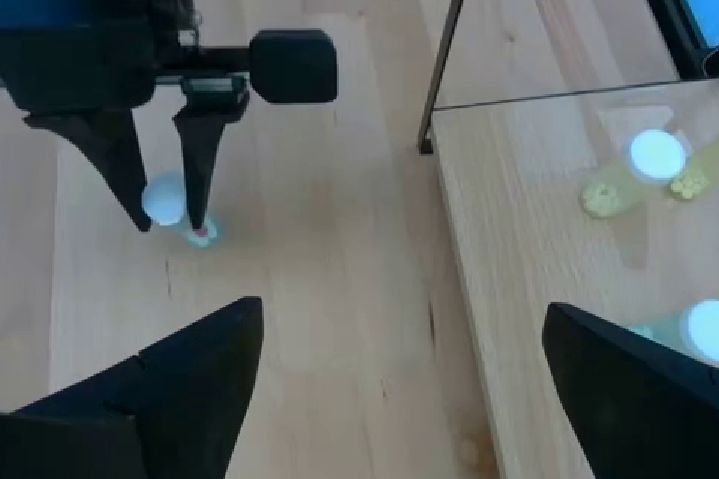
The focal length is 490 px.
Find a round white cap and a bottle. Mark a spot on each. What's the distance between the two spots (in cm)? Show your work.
Round white cap: pixel (713, 327), depth ≈ 20.6 cm
Bottle: pixel (644, 168), depth ≈ 22.9 cm
Gap in the image plane ≈ 7.3 cm
Depth gap = 22.9 - 20.6 = 2.3 cm
Distance = √(gap in the image plane² + depth gap²) = √(7.3² + 2.3²) = 7.7 cm
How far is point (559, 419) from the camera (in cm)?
25.3
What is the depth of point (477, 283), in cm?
27.4
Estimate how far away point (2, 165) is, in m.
0.338
